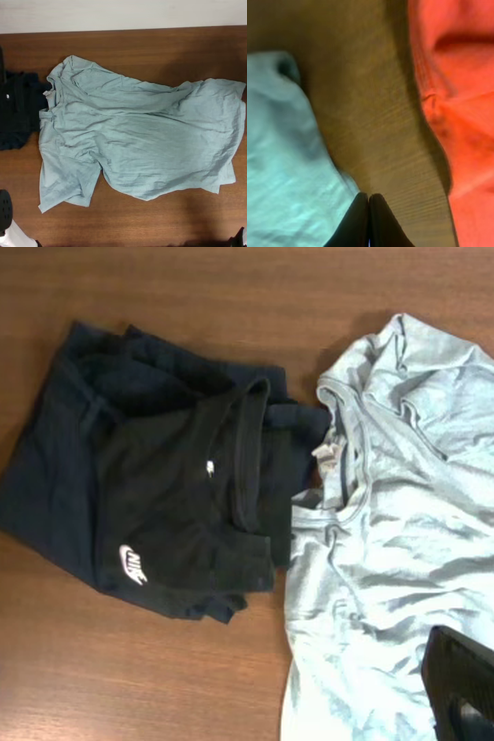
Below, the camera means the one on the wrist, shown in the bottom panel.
Query: width of the navy T-shirt at pixel (155, 494), in mm?
Result: I'd say 296 millimeters.
